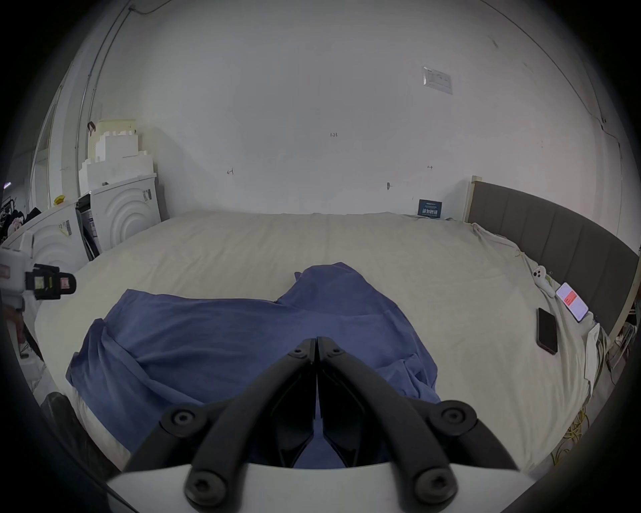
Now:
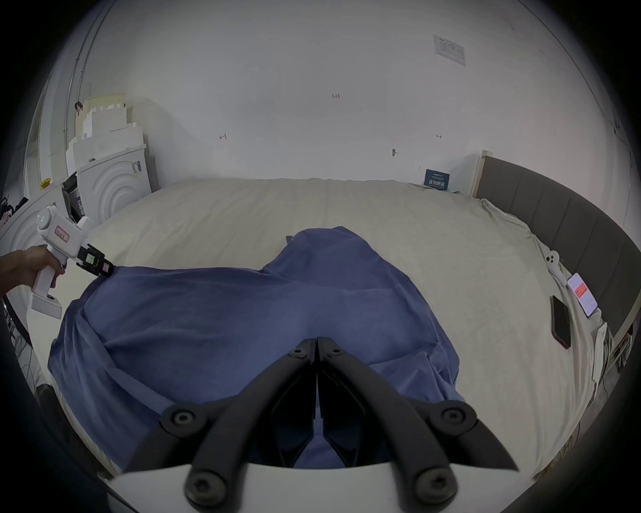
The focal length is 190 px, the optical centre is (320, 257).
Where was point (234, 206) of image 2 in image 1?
[245, 242]
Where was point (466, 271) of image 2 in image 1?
[450, 295]
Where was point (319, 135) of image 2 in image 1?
[319, 172]
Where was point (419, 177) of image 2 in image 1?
[413, 208]
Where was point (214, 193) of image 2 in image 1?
[224, 227]
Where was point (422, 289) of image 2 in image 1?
[409, 313]
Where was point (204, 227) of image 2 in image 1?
[220, 261]
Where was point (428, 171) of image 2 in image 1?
[421, 201]
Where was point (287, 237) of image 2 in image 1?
[296, 274]
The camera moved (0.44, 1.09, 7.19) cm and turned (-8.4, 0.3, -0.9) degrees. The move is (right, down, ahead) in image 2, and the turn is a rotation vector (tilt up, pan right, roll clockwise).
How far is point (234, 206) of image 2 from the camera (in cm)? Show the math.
Match in image 1: (245, 242)
Lens distortion: too large to triangulate
Estimated depth ≈ 53.6 cm
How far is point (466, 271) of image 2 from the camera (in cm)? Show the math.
Match in image 1: (450, 295)
Lens distortion: too large to triangulate
Estimated depth ≈ 31.3 cm
